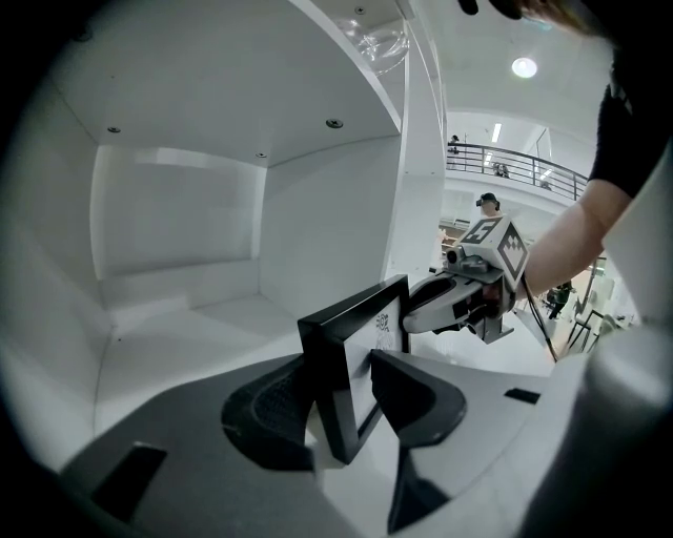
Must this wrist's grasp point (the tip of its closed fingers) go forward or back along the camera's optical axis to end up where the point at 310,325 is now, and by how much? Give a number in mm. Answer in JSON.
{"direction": "back", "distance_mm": 28}

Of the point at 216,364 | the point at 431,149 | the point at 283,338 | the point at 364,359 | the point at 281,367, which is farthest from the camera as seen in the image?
the point at 431,149

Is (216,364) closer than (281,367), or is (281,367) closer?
(281,367)

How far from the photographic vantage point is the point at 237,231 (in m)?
0.247

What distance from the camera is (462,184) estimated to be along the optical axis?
290.8cm

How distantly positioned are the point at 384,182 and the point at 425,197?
2.417ft

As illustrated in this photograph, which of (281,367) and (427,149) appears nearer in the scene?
(281,367)

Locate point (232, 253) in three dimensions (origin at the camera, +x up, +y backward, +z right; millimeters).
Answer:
(33, -250, -187)

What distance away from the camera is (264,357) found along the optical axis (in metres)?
0.155

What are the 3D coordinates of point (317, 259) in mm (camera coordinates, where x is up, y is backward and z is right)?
(15, -183, -25)

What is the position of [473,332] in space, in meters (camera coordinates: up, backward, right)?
(-0.085, -0.175, 0.188)

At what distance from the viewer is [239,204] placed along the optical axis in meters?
0.236

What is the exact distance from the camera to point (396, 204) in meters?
0.128

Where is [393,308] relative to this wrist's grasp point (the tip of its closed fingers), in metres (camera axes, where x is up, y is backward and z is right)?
(0.019, -0.034, 0.044)

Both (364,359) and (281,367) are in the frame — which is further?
(364,359)

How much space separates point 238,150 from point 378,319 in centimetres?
25.4

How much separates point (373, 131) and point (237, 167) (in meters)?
0.233

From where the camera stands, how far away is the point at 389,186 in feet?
0.408

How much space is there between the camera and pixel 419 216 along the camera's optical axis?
0.719 m

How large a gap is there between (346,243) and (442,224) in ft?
16.539

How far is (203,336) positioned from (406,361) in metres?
0.226

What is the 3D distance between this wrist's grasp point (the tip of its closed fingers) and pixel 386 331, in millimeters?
39

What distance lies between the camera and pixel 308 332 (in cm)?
8.3

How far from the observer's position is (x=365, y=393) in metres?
0.103

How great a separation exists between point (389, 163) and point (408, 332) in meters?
0.176

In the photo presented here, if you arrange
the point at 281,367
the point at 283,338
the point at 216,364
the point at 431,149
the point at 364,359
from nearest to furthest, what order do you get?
the point at 281,367, the point at 364,359, the point at 216,364, the point at 283,338, the point at 431,149

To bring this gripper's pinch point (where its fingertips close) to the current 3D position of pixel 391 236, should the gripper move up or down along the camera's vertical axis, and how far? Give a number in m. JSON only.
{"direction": "up", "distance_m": 0.085}
